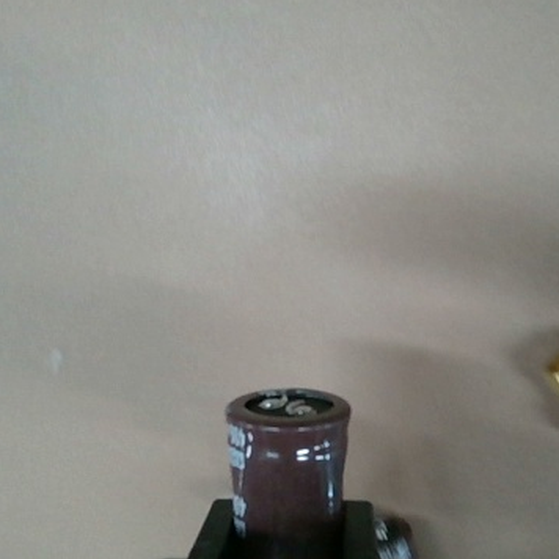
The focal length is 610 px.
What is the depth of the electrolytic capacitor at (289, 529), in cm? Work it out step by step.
Actual size ≈ 2.5 cm
Edge pixels: (236, 529), (341, 529)
Size in the image = 341 − 236 = 105 px
Distance = focal length × actual size / size in the image = 610 × 2.5 / 105 = 14.5 cm
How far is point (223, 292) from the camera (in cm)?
24.2
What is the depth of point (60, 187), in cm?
24.4
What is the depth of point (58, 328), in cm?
25.8
